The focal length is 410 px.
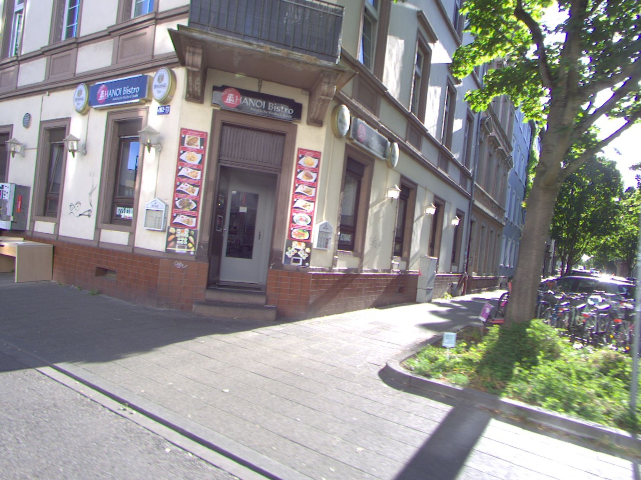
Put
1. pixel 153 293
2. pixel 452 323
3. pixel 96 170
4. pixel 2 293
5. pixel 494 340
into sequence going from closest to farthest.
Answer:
pixel 494 340
pixel 153 293
pixel 2 293
pixel 96 170
pixel 452 323

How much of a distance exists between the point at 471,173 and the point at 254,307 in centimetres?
1335

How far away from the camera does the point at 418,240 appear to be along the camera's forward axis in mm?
12735

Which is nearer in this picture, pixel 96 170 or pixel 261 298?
pixel 261 298

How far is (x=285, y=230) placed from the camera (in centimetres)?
760

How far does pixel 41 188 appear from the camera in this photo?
980 cm

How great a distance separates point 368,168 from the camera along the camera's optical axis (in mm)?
9530

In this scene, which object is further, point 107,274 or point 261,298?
point 107,274

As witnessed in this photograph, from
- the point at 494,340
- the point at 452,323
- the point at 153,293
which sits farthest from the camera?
the point at 452,323

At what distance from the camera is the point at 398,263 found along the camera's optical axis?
11447mm

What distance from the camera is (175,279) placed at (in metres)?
7.10

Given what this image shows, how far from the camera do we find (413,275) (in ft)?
40.8

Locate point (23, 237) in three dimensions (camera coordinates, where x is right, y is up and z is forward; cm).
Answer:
(-691, 5, 979)

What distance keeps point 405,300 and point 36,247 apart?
356 inches

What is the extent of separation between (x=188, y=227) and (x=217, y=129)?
173 centimetres

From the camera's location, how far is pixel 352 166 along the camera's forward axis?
9.05 meters

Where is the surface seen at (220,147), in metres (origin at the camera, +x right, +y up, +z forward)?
(-1.79, 1.60, 7.47)

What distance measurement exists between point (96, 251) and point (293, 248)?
3.87 m

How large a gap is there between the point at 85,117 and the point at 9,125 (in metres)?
3.57

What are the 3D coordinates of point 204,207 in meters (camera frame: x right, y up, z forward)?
(-2.03, 0.55, 7.30)

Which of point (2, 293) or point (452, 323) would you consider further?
point (452, 323)

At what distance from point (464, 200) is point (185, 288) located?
43.9 ft

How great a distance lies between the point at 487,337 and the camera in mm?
7374
